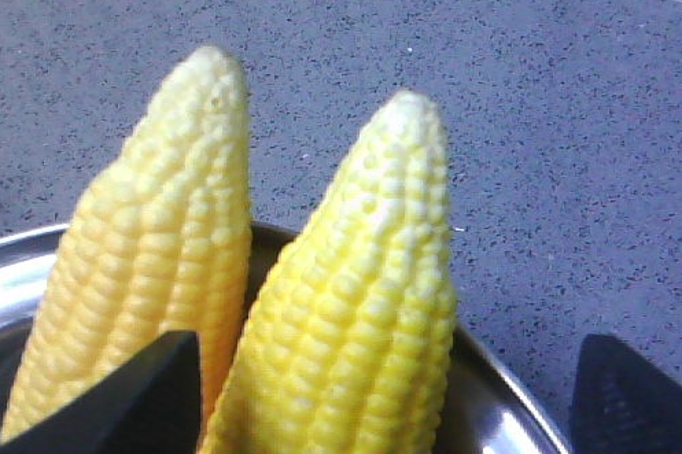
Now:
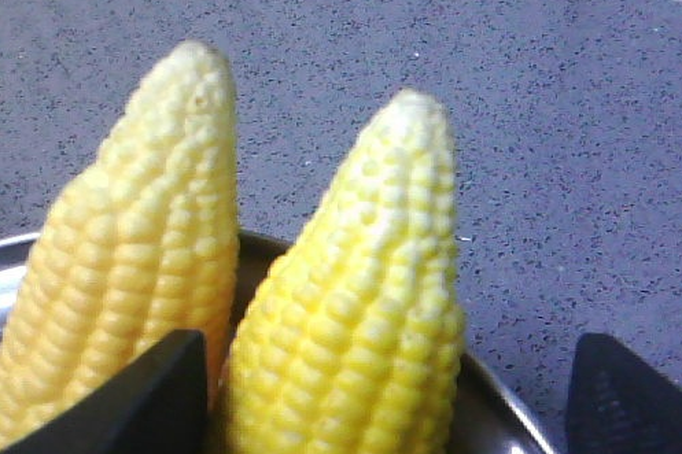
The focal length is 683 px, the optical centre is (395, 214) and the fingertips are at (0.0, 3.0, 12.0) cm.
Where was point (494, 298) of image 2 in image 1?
[487, 286]
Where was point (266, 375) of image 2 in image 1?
[279, 349]
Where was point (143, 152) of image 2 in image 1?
[164, 149]
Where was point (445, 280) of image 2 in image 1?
[439, 262]
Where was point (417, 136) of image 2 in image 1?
[413, 132]
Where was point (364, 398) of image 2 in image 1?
[367, 367]
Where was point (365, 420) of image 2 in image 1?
[368, 386]
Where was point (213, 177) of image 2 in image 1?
[228, 172]
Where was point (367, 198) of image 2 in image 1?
[368, 189]
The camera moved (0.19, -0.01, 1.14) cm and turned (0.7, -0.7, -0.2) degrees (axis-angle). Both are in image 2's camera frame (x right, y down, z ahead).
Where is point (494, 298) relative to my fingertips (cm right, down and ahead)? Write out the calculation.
Match in image 1: (487, 286)
Lens distortion: small
Without the rotation = (487, 286) rotated by (-0.7, 0.7, 0.2) degrees = (495, 295)
Disparity in y = 295 - 298 = -3 px, too small to triangulate
Depth by eye ≈ 30.4 cm
Right of the camera = (x - centre x) · depth / focal length = (494 - 395) · 30.4 / 683 = 4.4 cm
Down from the camera = (y - centre y) · depth / focal length = (298 - 214) · 30.4 / 683 = 3.7 cm
From the fingertips = (right, down, depth) - fingertips = (4.4, 3.7, 30.4) - (0.0, 3.0, 12.0) = (4.4, 0.7, 18.4) cm
Between the fingers? no
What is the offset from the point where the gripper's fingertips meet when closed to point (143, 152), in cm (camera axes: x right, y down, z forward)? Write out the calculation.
Match in image 1: (164, 149)
Lens distortion: small
Without the rotation = (164, 149) rotated by (-0.7, 0.7, 0.2) degrees = (174, 157)
Disparity in x = 174 - 143 = 31 px
Pixels from centre = 174 - 395 = -221 px
Depth = (focal length · move right - pixels from centre · move ahead) / disparity = (683 · 0.19 - (-221) · 1.14) / 31 = (129.77 - (-251.94)) / 31 = 381.71 / 31 = 12.3 cm
Right of the camera = (x - centre x) · depth / focal length = (143 - 395) · 12.3 / 683 = -4.5 cm
Down from the camera = (y - centre y) · depth / focal length = (152 - 214) · 12.3 / 683 = -1.1 cm
From the fingertips = (right, down, depth) - fingertips = (-4.5, -1.1, 12.3) - (0.0, 3.0, 12.0) = (-4.5, -4.1, 0.3) cm
Between the fingers? no
